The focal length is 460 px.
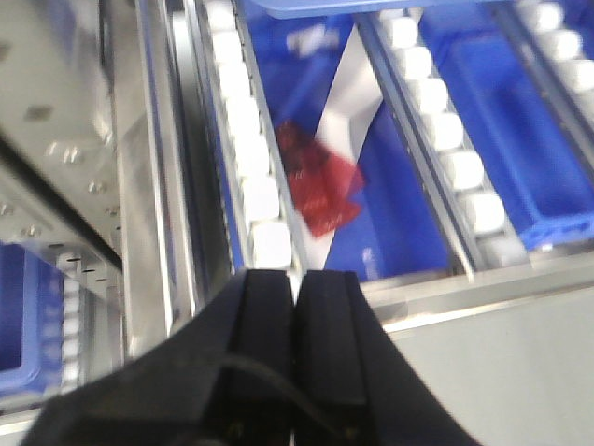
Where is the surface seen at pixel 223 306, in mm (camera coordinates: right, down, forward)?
(-16, 18, 98)

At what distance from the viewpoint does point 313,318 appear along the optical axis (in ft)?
0.317

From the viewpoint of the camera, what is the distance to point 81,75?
233 millimetres

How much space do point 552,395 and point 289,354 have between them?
1.242 m

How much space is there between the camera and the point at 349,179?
871mm

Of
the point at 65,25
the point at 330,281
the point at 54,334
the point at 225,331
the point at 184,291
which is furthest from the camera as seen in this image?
the point at 54,334

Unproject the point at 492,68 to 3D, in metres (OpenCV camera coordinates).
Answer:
(0.381, -0.301, 0.902)

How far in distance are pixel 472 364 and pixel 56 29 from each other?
1.128m

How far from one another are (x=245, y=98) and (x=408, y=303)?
17.7 cm

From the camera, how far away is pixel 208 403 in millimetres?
65

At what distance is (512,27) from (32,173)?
1.296 ft

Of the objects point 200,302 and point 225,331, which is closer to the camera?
point 225,331

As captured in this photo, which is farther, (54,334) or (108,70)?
(54,334)

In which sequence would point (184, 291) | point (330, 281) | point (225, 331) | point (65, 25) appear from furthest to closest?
1. point (184, 291)
2. point (65, 25)
3. point (330, 281)
4. point (225, 331)

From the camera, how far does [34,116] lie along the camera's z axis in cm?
23.4

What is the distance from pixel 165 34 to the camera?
0.311 metres

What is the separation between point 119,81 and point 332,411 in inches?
10.83

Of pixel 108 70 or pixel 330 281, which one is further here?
pixel 108 70

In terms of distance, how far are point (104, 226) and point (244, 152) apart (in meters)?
0.144

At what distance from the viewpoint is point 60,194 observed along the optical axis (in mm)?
309

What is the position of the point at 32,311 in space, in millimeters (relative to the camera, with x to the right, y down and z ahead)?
(-362, 121, 632)

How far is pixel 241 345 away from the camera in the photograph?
0.088m

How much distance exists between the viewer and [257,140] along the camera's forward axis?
12.24 inches
